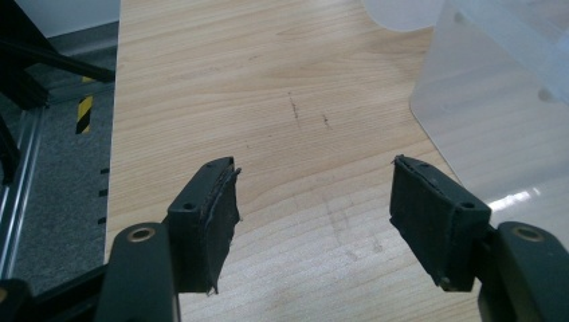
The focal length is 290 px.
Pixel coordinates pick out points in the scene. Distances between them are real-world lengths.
The segment joining the spot at pixel column 482, row 140 and the spot at pixel column 133, row 207 has a length of 22.5 centimetres.
The segment joining the spot at pixel column 47, row 77 and the spot at pixel column 235, row 78 has a length of 133.7 centimetres.
The segment joining the spot at pixel column 89, row 291 and the spot at pixel column 419, row 273 has a length of 16.2 centimetres.
The z-distance from the camera to the spot at pixel column 235, row 78 is 26.1 centimetres.
